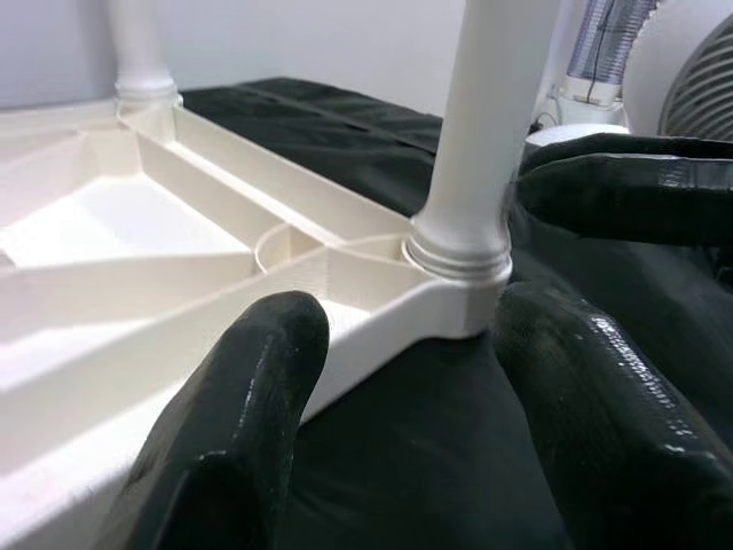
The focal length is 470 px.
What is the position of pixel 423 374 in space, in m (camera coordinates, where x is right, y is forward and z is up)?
(0.020, 0.186, -0.040)

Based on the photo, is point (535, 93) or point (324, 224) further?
point (324, 224)

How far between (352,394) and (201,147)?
10.29 inches

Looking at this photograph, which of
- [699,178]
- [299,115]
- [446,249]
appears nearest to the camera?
[699,178]

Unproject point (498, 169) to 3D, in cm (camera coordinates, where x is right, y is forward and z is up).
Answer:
(4.9, 18.0, 4.1)

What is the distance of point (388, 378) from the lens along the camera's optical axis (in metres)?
0.18

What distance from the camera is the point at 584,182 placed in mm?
150

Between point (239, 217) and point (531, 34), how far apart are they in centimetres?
17.6

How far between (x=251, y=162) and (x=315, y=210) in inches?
2.80

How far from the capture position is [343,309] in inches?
8.24

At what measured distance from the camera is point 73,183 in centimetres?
30.5

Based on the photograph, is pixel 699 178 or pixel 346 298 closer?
pixel 699 178

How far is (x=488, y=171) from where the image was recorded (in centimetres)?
18.0

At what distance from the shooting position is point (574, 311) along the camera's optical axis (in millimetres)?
76

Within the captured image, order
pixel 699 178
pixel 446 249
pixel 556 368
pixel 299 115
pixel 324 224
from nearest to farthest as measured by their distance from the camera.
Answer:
pixel 556 368 → pixel 699 178 → pixel 446 249 → pixel 324 224 → pixel 299 115

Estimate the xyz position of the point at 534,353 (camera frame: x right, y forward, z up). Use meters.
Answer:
(0.027, 0.078, -0.013)

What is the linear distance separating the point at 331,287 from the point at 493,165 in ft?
0.28

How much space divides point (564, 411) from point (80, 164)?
0.35m

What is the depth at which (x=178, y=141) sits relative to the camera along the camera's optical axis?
375 millimetres

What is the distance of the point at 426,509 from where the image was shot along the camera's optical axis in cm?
13.9

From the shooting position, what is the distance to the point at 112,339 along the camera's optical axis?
0.488 ft

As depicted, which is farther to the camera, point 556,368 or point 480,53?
point 480,53
